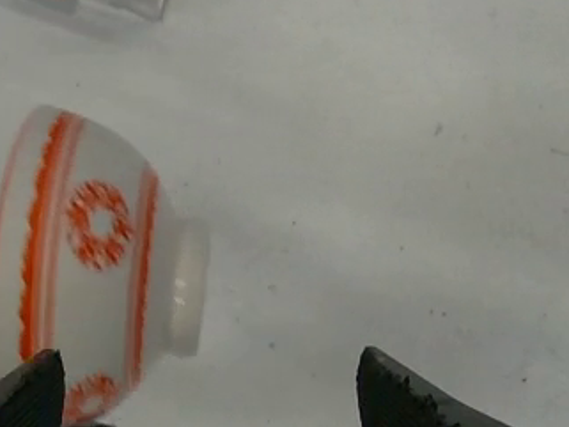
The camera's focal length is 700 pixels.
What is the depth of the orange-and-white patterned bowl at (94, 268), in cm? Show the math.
Real span ≈ 9.4 cm
Edges: (81, 422), (112, 133)
Span in the image = √((112 - 81)² + (422 - 133)²) = 291 px
Depth = focal length × real span / span in the image = 700 × 9.4 / 291 = 22.6 cm
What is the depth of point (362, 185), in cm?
40.3
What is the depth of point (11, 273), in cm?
20.1
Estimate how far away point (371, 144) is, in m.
0.401
